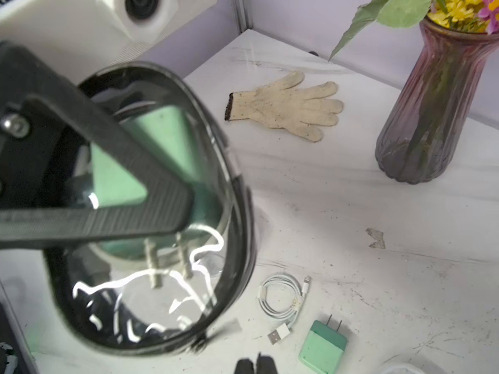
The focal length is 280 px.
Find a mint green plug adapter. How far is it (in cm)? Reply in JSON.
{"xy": [326, 343], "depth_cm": 31.6}
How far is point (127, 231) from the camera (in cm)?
9.1
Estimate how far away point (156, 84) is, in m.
0.11
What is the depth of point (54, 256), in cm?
10.4
